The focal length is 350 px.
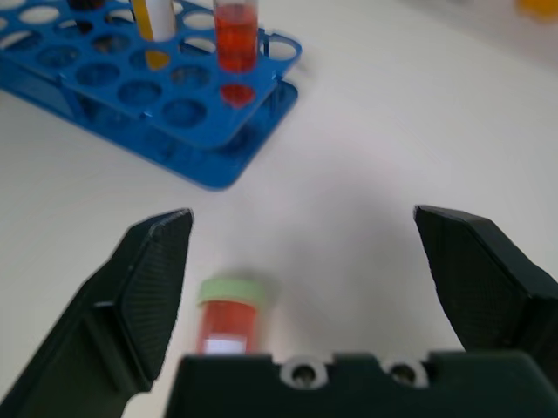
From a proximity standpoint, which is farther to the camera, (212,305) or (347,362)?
(212,305)

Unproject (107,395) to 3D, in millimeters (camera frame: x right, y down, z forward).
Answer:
(-31, 35, 62)

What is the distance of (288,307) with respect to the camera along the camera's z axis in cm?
19.7

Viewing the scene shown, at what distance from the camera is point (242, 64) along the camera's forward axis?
0.770ft

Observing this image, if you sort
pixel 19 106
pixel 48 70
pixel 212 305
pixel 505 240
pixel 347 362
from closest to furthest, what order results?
1. pixel 347 362
2. pixel 505 240
3. pixel 212 305
4. pixel 48 70
5. pixel 19 106

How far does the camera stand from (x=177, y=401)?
0.04 meters

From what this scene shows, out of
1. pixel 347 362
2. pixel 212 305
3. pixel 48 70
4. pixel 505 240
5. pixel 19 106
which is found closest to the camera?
pixel 347 362

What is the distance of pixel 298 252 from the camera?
216 millimetres

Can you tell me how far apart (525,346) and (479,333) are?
10mm

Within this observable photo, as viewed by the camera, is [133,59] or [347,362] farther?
[133,59]

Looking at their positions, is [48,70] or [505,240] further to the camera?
[48,70]

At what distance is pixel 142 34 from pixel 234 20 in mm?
84

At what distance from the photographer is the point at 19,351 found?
0.570 feet

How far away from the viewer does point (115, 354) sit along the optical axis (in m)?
0.06

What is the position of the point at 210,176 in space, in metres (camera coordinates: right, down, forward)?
(-0.045, -0.022, 0.239)

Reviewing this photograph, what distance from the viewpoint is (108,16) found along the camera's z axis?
0.27 m

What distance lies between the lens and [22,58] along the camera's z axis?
0.746 ft

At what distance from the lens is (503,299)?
66mm

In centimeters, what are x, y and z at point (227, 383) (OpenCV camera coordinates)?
(-0.7, 2.4, 4.7)

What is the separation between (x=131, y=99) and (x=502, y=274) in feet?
0.74

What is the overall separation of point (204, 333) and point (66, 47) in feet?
0.73

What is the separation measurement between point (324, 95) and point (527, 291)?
0.861 feet
